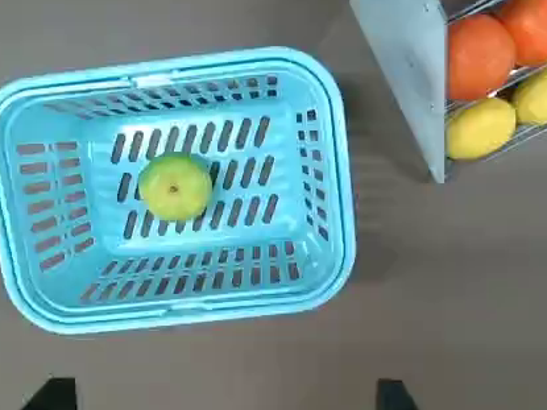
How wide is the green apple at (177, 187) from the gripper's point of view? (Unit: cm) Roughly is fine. 8 centimetres
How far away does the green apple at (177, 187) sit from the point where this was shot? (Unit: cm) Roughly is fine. The green apple at (177, 187) sits about 56 centimetres away.
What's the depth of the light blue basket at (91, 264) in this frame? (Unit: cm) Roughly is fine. Roughly 59 centimetres.
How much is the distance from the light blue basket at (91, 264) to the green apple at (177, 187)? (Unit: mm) That's roughly 137 millimetres.
